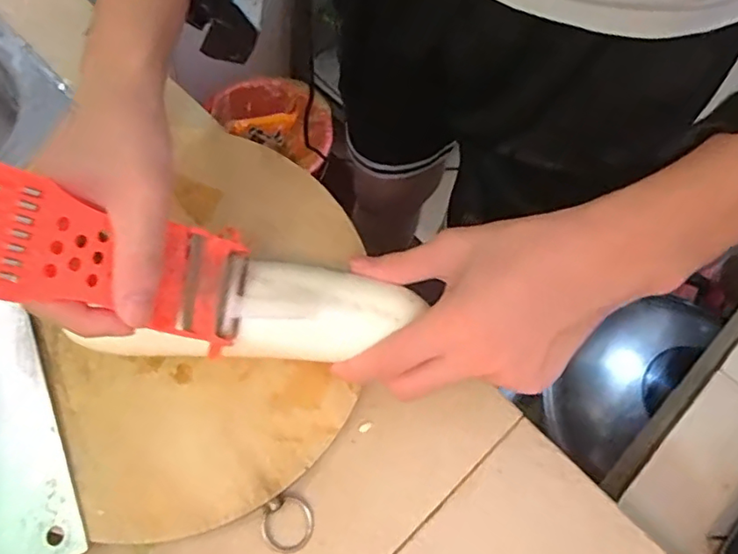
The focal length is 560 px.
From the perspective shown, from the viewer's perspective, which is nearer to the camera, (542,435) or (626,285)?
(626,285)

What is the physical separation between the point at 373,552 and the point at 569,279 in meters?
0.19

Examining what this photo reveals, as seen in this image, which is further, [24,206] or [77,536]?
[77,536]

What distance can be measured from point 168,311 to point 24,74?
1.058 ft

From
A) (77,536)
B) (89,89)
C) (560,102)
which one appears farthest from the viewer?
(560,102)

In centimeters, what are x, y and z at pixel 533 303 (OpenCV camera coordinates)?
(8.0, 1.3, 29.5)

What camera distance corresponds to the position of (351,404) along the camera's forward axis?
351 mm

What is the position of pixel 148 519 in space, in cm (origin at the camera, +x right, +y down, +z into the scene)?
(-12.3, 13.5, 29.8)

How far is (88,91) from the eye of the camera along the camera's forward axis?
0.837 feet

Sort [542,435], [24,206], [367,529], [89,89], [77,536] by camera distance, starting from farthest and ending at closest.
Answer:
[542,435]
[367,529]
[77,536]
[89,89]
[24,206]

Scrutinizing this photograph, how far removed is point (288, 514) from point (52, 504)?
135mm

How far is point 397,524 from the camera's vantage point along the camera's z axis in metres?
0.34

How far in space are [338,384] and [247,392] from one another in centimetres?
5.7

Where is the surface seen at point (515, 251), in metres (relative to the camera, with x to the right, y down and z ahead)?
(0.075, -0.013, 0.308)

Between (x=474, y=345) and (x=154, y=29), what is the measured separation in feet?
0.77

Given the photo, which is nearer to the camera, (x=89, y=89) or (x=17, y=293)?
(x=17, y=293)

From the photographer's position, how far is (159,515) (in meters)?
0.30

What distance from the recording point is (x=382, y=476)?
34.5cm

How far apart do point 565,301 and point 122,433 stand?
256mm

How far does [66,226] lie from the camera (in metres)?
0.23

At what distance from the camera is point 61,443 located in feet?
1.01

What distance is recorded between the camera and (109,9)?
26.8cm

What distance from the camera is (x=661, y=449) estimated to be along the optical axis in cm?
50.1
